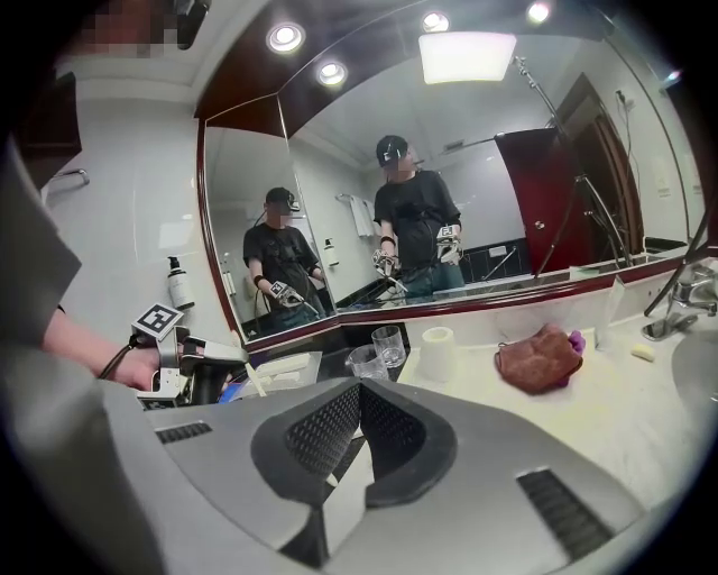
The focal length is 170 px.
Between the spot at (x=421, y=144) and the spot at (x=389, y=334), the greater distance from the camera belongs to the spot at (x=421, y=144).
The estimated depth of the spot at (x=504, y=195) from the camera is 157 centimetres.
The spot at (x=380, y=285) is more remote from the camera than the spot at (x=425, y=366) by 126 centimetres.
